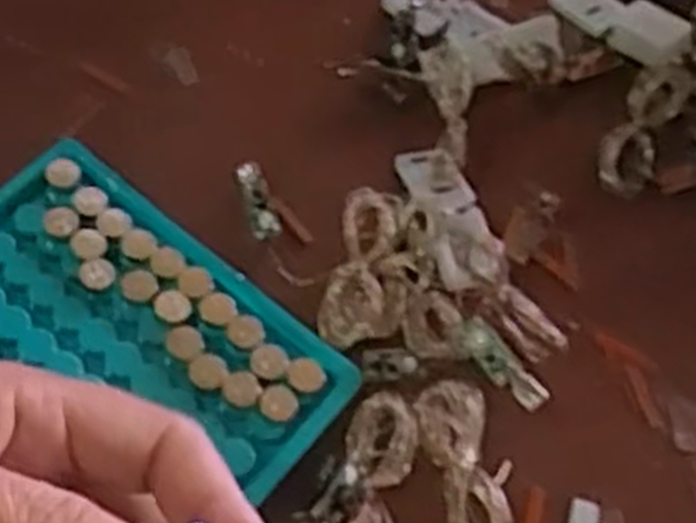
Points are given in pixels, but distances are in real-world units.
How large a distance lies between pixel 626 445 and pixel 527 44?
0.495ft

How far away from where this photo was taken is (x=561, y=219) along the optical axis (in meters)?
0.392

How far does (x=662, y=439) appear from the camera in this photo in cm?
36.9

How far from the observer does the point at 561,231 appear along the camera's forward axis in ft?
1.281

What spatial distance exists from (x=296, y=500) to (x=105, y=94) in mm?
166

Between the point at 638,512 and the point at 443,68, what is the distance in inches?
6.48

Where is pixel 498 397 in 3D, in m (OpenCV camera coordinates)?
(0.047, 0.043, 0.356)

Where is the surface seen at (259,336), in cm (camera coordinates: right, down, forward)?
(-2.8, 2.4, 34.0)

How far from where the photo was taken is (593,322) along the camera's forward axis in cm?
38.2

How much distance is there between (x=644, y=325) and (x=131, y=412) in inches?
7.92

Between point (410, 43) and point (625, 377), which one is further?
point (410, 43)

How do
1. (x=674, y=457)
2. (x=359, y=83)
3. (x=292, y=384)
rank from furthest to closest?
(x=359, y=83) → (x=674, y=457) → (x=292, y=384)

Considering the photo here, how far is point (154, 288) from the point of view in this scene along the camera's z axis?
0.340 m

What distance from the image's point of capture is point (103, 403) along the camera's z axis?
0.253m

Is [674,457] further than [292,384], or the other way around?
[674,457]

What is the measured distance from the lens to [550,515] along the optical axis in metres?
0.346

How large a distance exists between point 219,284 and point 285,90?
0.310ft

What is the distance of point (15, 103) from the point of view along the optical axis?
1.236 feet

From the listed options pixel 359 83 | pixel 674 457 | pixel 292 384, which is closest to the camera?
pixel 292 384

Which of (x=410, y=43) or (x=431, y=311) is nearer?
(x=431, y=311)

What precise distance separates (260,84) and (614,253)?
0.462 ft

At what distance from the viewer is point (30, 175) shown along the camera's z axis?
1.151 ft

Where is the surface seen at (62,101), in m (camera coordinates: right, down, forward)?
(-0.104, -0.059, 0.378)
